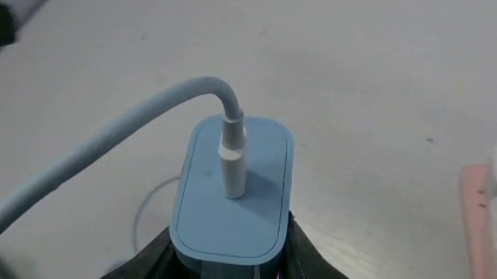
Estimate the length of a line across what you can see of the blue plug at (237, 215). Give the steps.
Physical span ~ 2.7 cm
Opposite edges: (174, 209), (286, 220)
Span in the image = sqrt((286 - 174)**2 + (220 - 209)**2) = 113 px
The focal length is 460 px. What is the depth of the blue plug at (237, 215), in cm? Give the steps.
Distance = focal length * physical span / span in the image = 460 * 2.7 / 113 = 11.0 cm
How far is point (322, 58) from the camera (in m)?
0.490
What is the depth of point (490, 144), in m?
0.395
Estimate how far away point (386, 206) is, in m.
0.401
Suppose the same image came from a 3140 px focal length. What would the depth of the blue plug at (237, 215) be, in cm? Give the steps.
Distance = focal length * physical span / span in the image = 3140 * 2.7 / 113 = 75.0 cm
